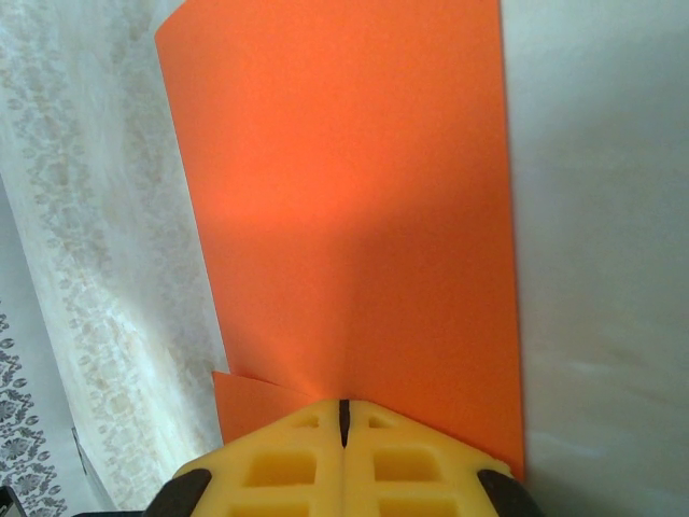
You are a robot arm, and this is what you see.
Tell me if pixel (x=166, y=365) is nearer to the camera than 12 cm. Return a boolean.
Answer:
false
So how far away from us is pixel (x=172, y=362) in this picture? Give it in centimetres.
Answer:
approx. 18.3 cm
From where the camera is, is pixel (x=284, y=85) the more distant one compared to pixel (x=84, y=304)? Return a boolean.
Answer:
false
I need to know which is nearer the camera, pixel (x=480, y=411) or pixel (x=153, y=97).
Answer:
pixel (x=480, y=411)
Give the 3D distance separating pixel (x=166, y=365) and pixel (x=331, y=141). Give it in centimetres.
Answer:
approx. 15.5 cm
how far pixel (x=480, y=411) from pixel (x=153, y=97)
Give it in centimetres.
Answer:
approx. 12.8 cm
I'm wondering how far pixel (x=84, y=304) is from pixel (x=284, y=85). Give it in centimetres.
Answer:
approx. 28.9 cm
